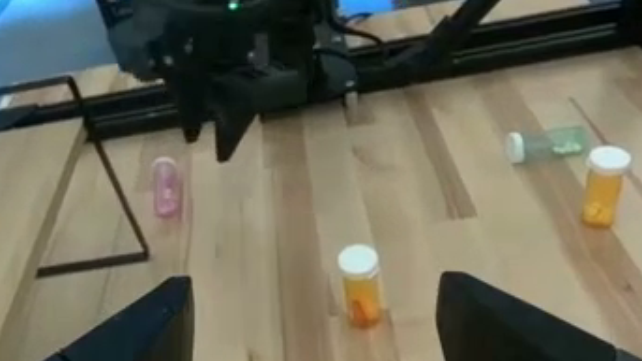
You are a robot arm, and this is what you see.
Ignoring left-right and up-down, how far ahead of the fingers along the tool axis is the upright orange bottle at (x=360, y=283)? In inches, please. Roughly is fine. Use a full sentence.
For the fingertips to be even with the upright orange bottle at (x=360, y=283), the arm must advance 10 in.
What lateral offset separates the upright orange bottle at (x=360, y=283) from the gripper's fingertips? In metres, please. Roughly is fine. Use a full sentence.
For the fingers to line up with the upright orange bottle at (x=360, y=283), the hand should shift 0.06 m to the right.
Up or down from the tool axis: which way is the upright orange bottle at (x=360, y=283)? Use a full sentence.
In the tool frame, the vertical direction toward the upright orange bottle at (x=360, y=283) is down.
